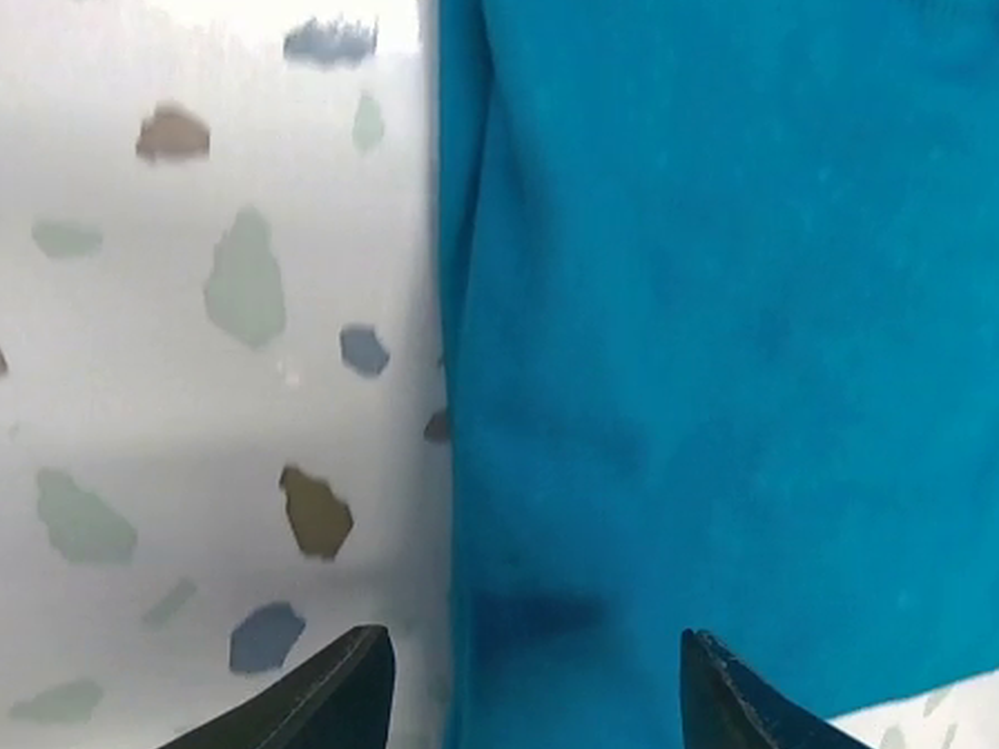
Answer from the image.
### Report fingertip-to-blue cloth at (817,237) range. Report lengths in cm. Return JSON.
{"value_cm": 9.5}

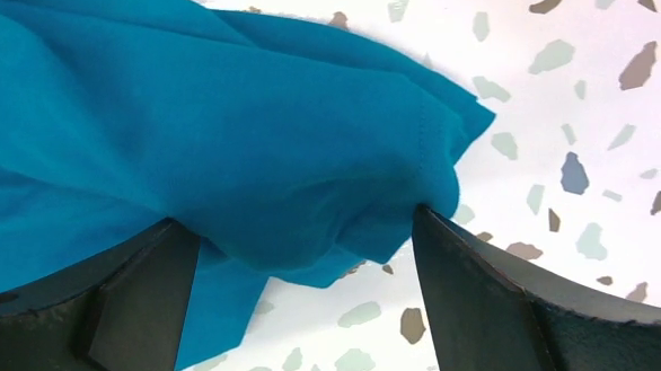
### Report fingertip-to-cloth at (108,108) range. Report lengths in cm. Return JSON.
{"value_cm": 7.5}

